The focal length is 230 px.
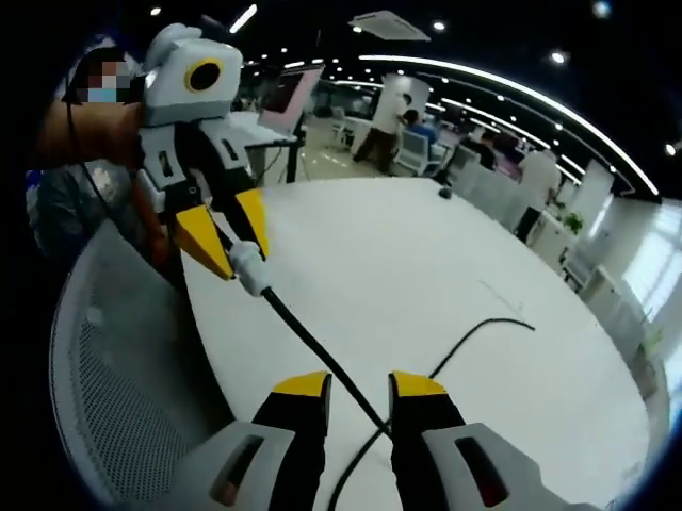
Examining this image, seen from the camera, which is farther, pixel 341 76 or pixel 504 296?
pixel 341 76

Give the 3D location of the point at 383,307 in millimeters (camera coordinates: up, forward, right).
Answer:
(-73, 379, 56)

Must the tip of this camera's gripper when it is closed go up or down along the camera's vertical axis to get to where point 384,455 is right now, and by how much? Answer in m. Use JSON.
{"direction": "down", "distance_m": 0.165}

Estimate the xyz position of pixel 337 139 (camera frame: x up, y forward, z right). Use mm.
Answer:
(2525, 4071, -270)

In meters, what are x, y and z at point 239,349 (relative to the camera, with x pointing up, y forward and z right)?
(-0.112, 0.256, -0.147)

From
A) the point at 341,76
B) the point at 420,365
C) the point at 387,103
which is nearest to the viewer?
the point at 420,365

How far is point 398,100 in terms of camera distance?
107.52 inches

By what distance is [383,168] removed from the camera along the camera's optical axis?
3.40 meters

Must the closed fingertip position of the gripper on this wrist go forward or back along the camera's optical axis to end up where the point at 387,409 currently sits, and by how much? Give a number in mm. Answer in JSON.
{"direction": "forward", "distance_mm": 119}

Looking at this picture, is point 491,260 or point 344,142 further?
point 344,142

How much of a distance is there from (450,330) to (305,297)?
263 mm

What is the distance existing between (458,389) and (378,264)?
0.943ft

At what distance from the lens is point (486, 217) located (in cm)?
97.9

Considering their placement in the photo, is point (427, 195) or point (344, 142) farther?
point (344, 142)

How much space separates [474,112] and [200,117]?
21.205ft

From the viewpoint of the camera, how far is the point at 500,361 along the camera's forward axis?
1.096ft

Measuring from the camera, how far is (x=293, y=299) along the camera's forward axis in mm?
345

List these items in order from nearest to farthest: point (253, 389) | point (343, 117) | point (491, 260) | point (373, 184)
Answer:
point (253, 389)
point (491, 260)
point (373, 184)
point (343, 117)

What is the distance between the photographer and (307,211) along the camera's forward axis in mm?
563

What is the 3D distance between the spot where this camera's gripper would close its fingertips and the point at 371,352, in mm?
194

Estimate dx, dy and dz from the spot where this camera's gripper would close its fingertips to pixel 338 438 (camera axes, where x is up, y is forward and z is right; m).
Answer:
(-0.139, 0.078, -0.018)

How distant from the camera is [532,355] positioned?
35.8 centimetres

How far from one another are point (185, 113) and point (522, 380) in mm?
610

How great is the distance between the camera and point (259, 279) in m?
0.12

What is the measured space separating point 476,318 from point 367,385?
0.936 feet

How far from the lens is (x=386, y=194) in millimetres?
799

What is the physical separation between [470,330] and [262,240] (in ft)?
1.32
